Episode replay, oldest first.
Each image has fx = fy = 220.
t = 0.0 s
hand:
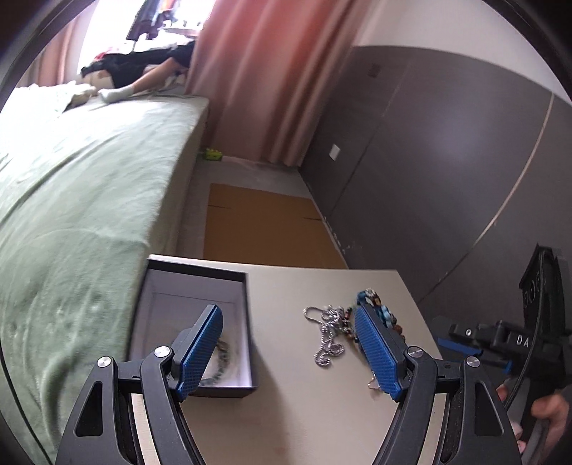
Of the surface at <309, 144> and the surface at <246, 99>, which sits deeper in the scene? surface at <309, 144>
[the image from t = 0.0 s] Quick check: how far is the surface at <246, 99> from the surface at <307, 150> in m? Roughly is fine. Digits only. 0.62
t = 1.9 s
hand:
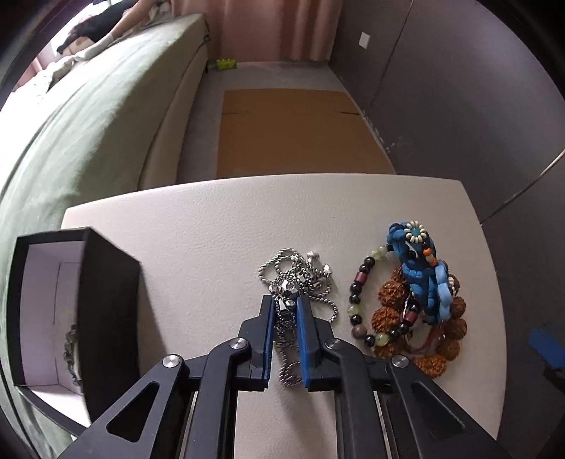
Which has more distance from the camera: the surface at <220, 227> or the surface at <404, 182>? surface at <404, 182>
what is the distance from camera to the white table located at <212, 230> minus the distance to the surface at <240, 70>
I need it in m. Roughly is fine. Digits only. -0.87
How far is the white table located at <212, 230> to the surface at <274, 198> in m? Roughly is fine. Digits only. 0.05
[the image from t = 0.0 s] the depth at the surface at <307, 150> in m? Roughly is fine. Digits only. 1.60
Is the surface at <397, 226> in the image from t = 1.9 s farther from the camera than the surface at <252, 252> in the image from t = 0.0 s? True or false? false
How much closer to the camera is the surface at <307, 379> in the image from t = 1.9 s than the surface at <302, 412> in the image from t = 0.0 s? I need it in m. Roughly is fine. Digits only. 0.12
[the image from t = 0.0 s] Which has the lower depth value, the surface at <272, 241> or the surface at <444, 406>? surface at <444, 406>
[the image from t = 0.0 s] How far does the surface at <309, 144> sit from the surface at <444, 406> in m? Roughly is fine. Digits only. 1.71
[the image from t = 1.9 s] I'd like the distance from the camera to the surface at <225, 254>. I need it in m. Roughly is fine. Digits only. 0.14
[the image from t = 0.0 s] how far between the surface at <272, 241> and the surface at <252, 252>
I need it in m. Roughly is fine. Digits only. 0.13
